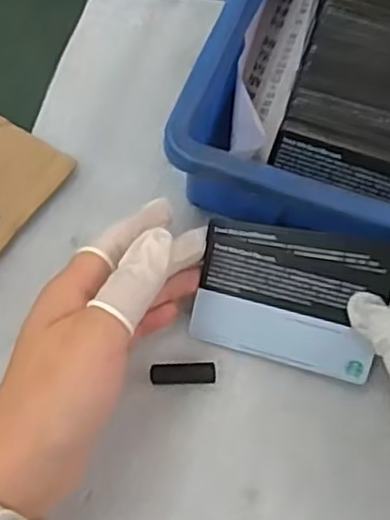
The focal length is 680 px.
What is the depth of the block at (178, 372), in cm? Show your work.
Edges: (149, 374), (216, 373)
Real size ≈ 3.2 cm
Apparent size = sqrt((216 - 149)^2 + (374 - 373)^2) = 67 px
Depth = focal length * real size / apparent size = 680 * 3.2 / 67 = 32.5 cm
